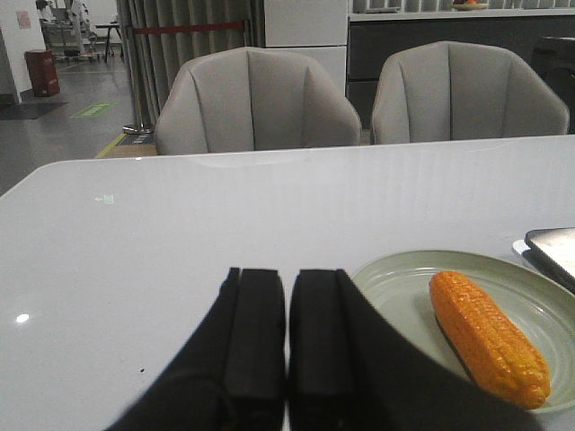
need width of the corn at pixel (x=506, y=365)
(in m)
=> It measures about 0.045m.
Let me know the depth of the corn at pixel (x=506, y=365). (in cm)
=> Approximately 28.4cm.
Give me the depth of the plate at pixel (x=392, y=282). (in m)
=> Maybe 0.420m.
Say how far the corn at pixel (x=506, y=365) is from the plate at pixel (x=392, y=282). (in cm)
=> Around 14.4cm.
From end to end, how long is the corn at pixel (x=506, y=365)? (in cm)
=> Roughly 12.3cm at its longest.
